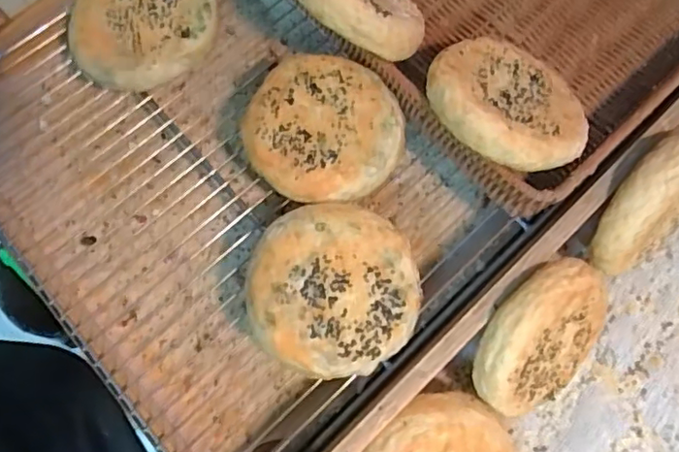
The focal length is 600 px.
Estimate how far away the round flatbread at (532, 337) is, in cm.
41.5
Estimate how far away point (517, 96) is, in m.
0.42
